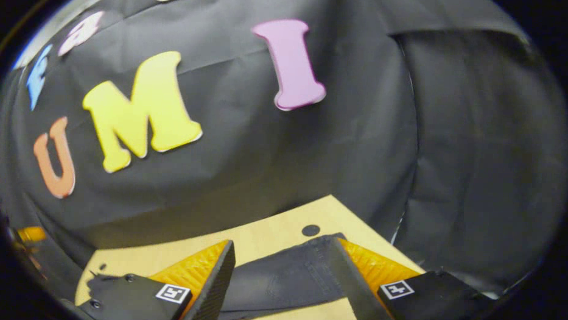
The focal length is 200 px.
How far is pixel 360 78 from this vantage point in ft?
1.844

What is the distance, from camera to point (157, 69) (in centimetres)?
37.3

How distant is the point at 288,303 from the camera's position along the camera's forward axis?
29.2 centimetres

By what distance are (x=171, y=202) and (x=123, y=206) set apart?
0.596ft

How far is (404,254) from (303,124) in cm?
100.9

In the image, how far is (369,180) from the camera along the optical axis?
26.36 inches

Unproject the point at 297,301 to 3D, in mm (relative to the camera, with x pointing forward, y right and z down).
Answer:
(293, 29, 321)

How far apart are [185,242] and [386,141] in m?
0.834

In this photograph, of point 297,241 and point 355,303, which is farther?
point 297,241

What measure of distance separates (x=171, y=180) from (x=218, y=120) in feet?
0.744

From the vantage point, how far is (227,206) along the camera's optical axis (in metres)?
0.569

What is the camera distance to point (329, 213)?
0.595 m

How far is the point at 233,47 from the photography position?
420mm

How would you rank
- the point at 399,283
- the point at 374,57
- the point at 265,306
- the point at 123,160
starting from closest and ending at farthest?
the point at 399,283 → the point at 265,306 → the point at 123,160 → the point at 374,57

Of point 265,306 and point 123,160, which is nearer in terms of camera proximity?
point 265,306

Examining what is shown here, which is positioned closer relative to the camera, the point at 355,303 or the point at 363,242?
the point at 355,303

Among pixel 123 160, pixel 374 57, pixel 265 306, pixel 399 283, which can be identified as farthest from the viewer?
pixel 374 57

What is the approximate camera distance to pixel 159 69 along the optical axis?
37.6cm

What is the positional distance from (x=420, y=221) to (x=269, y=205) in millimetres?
745

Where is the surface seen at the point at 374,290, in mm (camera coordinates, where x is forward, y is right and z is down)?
(66, 44, 71)

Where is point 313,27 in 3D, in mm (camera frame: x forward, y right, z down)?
(460, 92, -461)

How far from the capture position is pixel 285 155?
1.875ft

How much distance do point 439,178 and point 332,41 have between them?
2.350 feet
